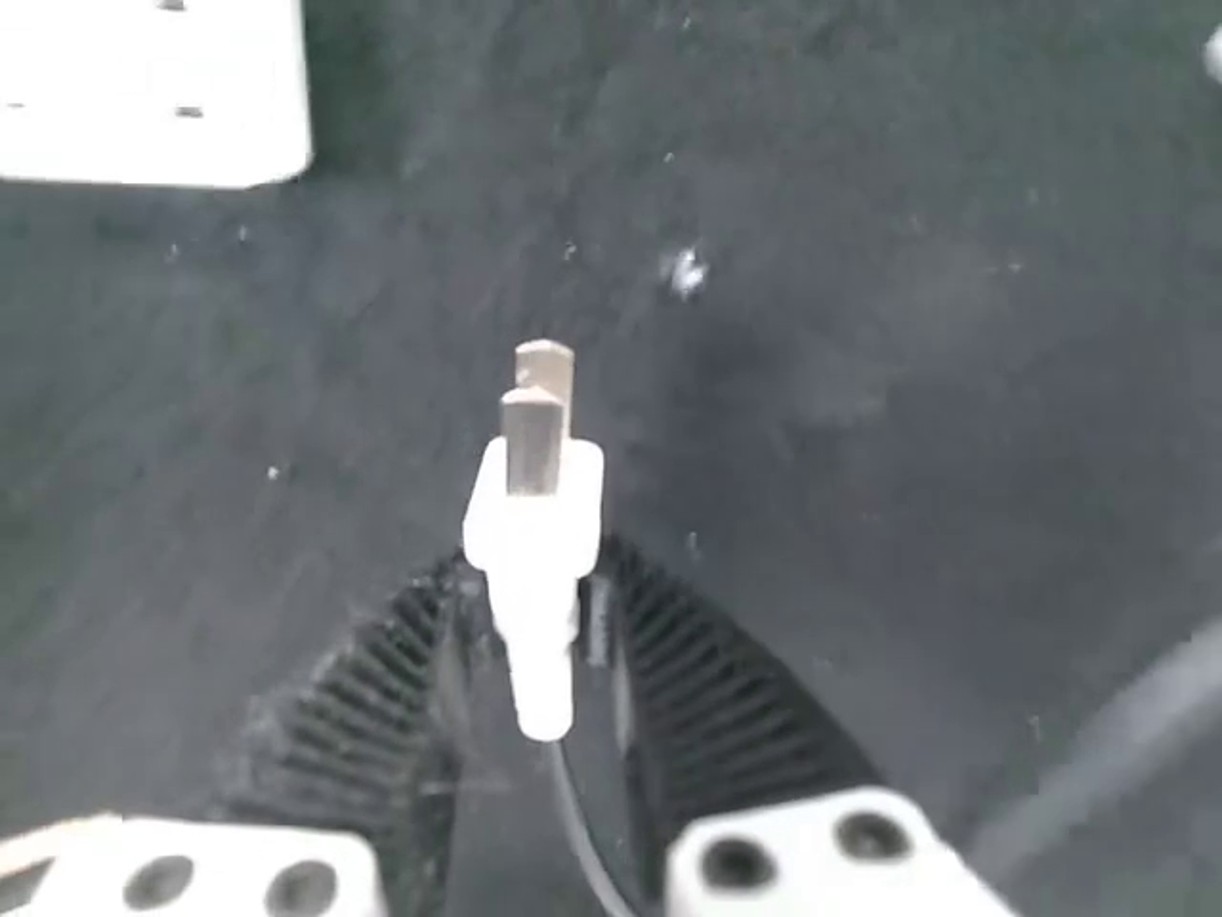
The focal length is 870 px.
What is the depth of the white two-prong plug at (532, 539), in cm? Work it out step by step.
Actual size ≈ 1.8 cm
Opposite edges: (465, 529), (597, 549)
Size in pixels = sqrt((597 - 465)^2 + (549 - 529)^2) = 134 px
Distance = focal length * actual size / size in pixels = 870 * 1.8 / 134 = 11.7 cm
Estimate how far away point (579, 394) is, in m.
0.146
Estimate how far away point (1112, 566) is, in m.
0.162
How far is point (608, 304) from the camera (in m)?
0.140
